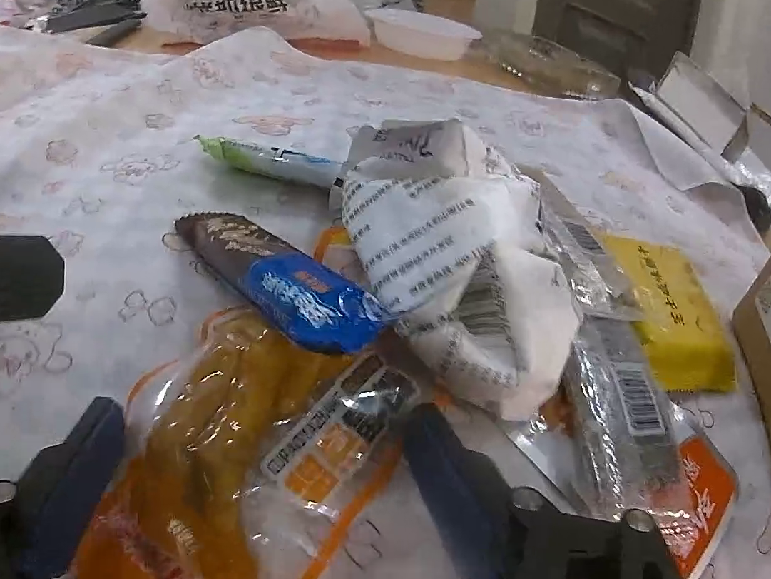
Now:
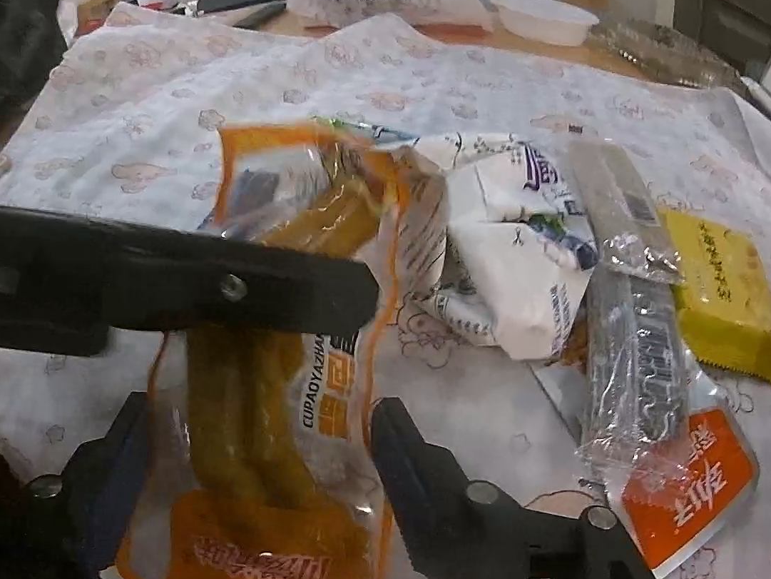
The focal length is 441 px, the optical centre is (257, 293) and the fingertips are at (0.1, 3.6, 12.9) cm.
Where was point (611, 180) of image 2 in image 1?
[544, 207]
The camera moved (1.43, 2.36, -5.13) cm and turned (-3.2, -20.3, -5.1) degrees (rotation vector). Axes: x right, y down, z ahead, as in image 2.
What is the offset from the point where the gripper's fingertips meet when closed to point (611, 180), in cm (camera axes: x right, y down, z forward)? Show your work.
Same point in image 1: (544, 207)
Lens distortion: too large to triangulate
Estimated depth ~ 17.6 cm
Right of the camera ~ 19.3 cm
Down from the camera ~ -6.2 cm
From the fingertips = (right, down, depth) - fingertips = (19.3, -6.2, 17.6) - (0.1, 3.6, 12.9) = (19.2, -9.8, 4.7) cm
Between the fingers? no
